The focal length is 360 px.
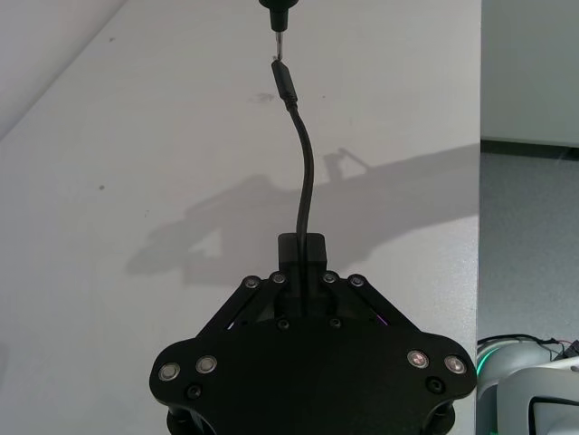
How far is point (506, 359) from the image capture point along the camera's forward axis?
61.1cm

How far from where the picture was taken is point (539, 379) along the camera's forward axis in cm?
50.1
